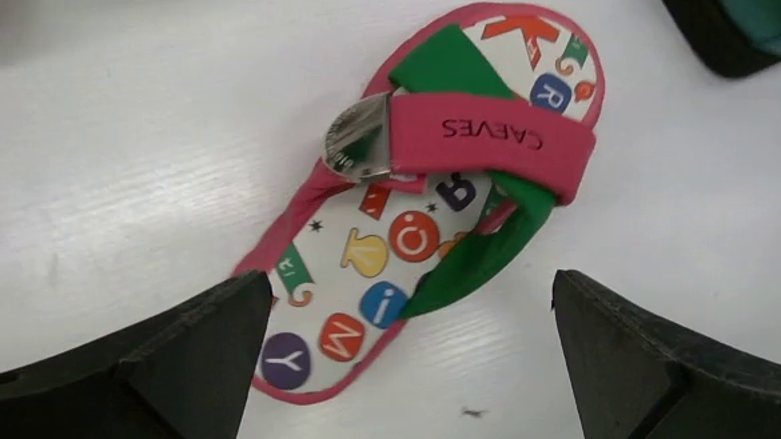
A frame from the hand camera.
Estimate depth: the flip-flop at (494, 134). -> Somewhere near 225 millimetres.
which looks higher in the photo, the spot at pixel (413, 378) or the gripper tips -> In the photo, the gripper tips appear higher than the spot at pixel (413, 378).
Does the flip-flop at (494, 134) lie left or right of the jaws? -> Confirmed: right.
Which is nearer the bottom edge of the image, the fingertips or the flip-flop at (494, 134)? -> The fingertips are nearer the bottom of the image than the flip-flop at (494, 134).
